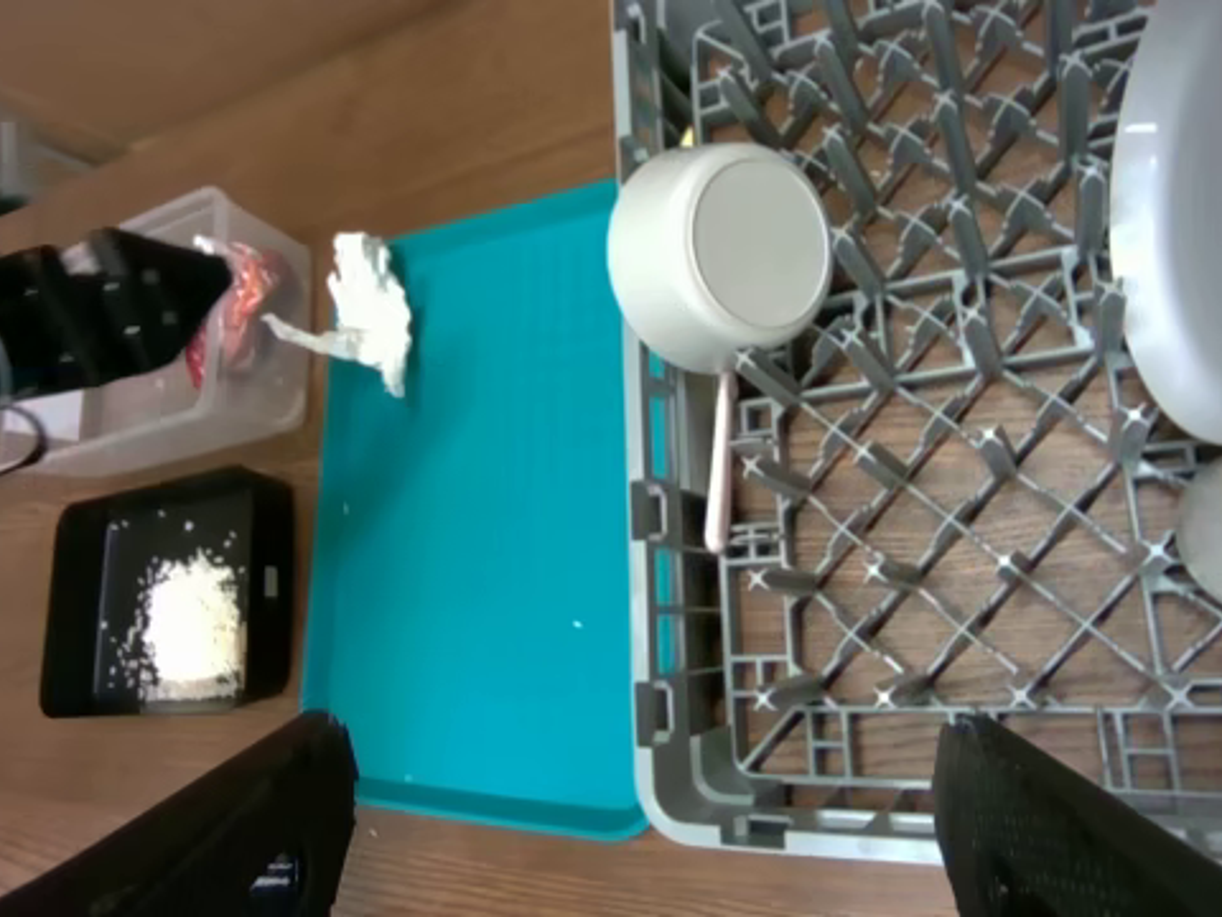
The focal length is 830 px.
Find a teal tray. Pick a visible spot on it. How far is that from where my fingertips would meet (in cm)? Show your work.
Where the fingertips would meet: at (640, 757), depth ≈ 9.5 cm
Teal tray: at (472, 599), depth ≈ 56.0 cm
Ahead = object depth − fingertip depth = 56.0 − 9.5 = 46.5 cm
Right of the fingertips ≈ -11.5 cm
Down from the fingertips ≈ 6.4 cm
Straight-line distance = √(ahead² + right² + down²) = √(46.5² + (-11.5)² + 6.4²) = 48.3 cm
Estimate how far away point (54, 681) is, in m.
0.719
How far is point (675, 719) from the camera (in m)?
0.396
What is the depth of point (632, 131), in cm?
44.5
